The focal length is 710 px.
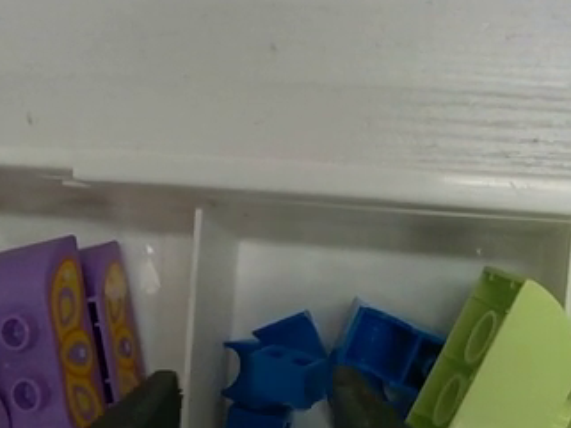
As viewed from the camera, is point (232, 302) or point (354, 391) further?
point (232, 302)

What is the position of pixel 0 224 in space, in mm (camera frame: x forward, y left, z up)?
(225, 91, -4)

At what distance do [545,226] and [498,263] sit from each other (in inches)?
1.39

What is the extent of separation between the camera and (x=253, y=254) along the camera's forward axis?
207 mm

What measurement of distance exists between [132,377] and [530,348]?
0.114 metres

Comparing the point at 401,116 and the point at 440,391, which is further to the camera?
the point at 401,116

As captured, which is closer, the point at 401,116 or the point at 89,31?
the point at 401,116

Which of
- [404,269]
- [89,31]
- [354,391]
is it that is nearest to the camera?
[354,391]

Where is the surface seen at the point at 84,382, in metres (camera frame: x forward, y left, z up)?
(0.180, 0.053, -0.044)

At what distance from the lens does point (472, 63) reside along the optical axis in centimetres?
20.2

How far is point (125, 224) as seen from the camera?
0.216m

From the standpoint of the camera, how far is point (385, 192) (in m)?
0.144

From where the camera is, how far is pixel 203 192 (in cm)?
15.9

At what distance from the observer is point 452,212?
14.9 cm

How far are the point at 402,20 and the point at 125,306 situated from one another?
115mm

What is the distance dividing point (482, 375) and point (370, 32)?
10.8 centimetres

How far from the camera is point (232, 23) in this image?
21.6 centimetres

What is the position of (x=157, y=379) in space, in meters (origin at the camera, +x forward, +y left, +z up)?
(0.135, 0.025, -0.032)

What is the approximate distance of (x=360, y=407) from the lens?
11.4cm

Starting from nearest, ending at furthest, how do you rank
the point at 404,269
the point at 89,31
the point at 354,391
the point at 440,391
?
the point at 354,391, the point at 440,391, the point at 404,269, the point at 89,31

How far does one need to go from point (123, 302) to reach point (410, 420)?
0.091 meters

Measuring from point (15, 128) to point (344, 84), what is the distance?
0.106 meters

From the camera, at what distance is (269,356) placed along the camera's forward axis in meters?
0.188
